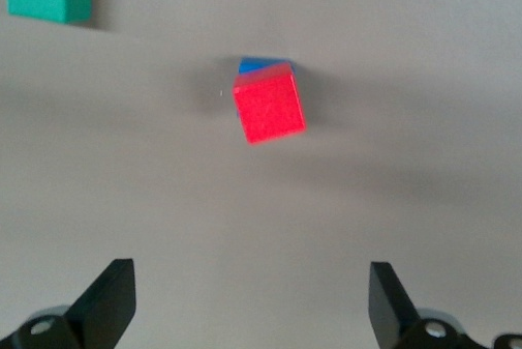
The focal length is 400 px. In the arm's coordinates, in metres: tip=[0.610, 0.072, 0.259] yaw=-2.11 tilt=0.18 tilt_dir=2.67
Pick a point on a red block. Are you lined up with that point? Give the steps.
Red block: pixel (270, 108)
Going straight down, the gripper lands at: (264, 138)
Offset right in the image ≈ 0.006 m
Offset up in the image ≈ 0.026 m
Image right, in the arm's axes = (cos(yaw), sin(yaw)) = (cos(-2.11), sin(-2.11)) = (-0.513, -0.858)
Image up, in the arm's axes = (-sin(yaw), cos(yaw)) = (0.858, -0.513)
Move = offset right × image right + offset up × image up = 0.006 × (-0.513, -0.858) + 0.026 × (0.858, -0.513) = (0.019, -0.018) m
New position = tip + move = (0.610, 0.072) + (0.019, -0.018) = (0.629, 0.054) m
Length of the move = √(0.019² + (-0.018)²) = 0.026 m
Lined up (within 0.02 m)? 0.026 ≥ 0.02, so no
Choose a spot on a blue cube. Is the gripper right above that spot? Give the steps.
Blue cube: pixel (262, 63)
Going straight down, the gripper lands at: (264, 138)
Offset right in the image ≈ -0.002 m
Offset up in the image ≈ 0.052 m
Image right, in the arm's axes = (cos(yaw), sin(yaw)) = (cos(-2.11), sin(-2.11)) = (-0.513, -0.858)
Image up, in the arm's axes = (-sin(yaw), cos(yaw)) = (0.858, -0.513)
Move = offset right × image right + offset up × image up = -0.002 × (-0.513, -0.858) + 0.052 × (0.858, -0.513) = (0.046, -0.025) m
New position = tip + move = (0.610, 0.072) + (0.046, -0.025) = (0.656, 0.047) m
Length of the move = √(0.046² + (-0.025)²) = 0.052 m
Lined up (within 0.02 m)? 0.052 ≥ 0.02, so no
